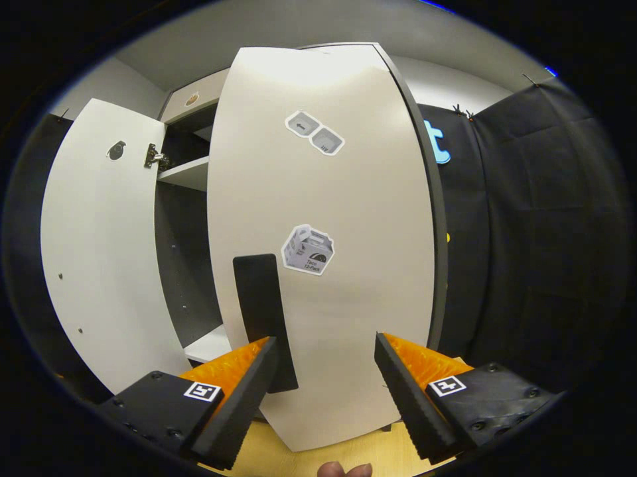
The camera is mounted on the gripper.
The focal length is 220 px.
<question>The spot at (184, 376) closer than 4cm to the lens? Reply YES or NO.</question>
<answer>NO.</answer>
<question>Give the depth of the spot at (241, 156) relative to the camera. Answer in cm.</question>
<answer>23.4cm.</answer>
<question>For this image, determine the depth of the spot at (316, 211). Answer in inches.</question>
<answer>9.4in.</answer>
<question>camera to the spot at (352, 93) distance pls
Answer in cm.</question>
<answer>24.0cm.</answer>
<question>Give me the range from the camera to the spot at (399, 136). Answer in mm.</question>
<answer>240mm.</answer>
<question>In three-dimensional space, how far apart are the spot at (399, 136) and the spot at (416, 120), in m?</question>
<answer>0.050m.</answer>
